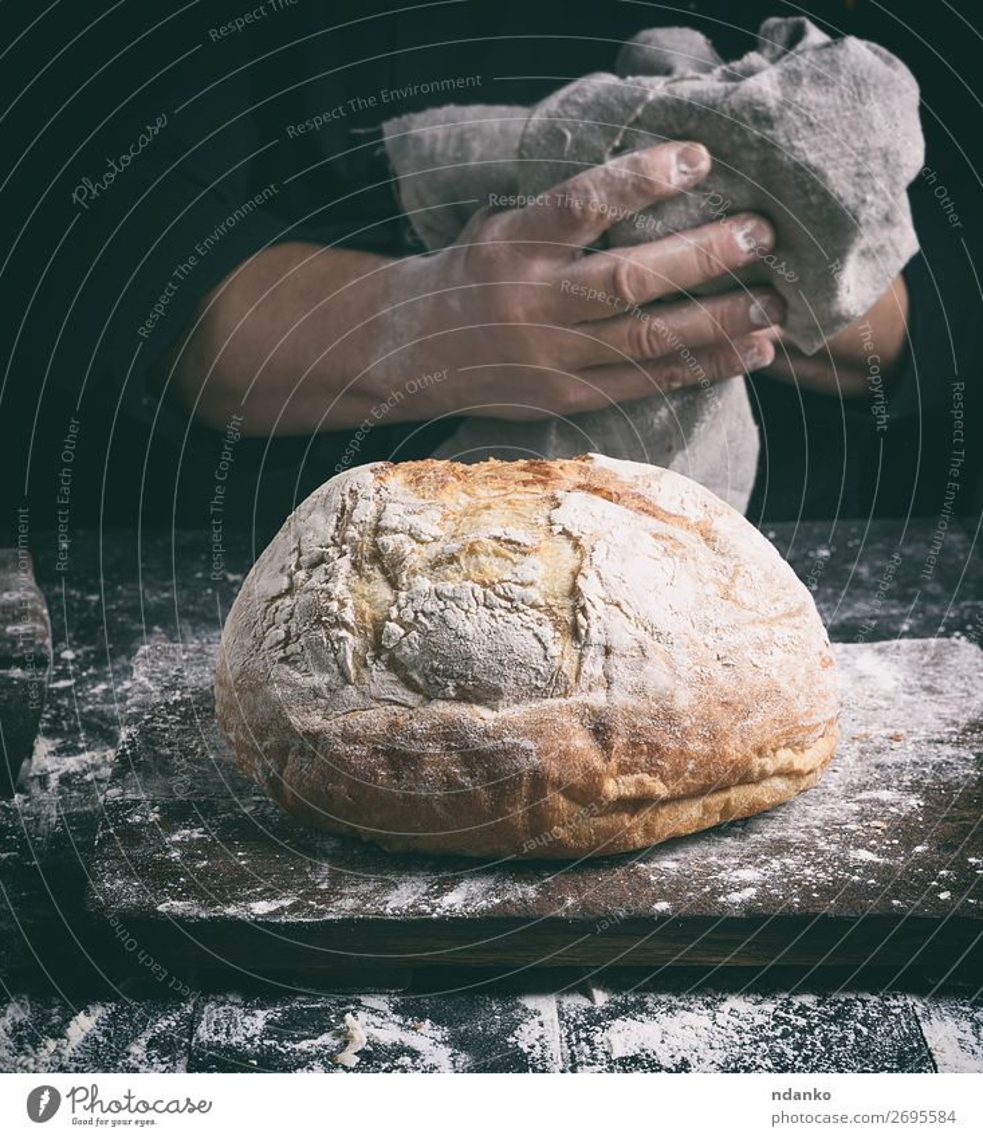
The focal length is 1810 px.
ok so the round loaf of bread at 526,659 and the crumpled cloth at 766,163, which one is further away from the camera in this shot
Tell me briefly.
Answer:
It would be the crumpled cloth.
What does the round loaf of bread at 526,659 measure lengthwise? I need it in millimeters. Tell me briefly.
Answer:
Estimated 234 mm.
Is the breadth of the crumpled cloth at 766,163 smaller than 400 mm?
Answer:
yes
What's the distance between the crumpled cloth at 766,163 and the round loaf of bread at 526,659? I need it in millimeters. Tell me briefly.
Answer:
About 274 mm, straight-line.
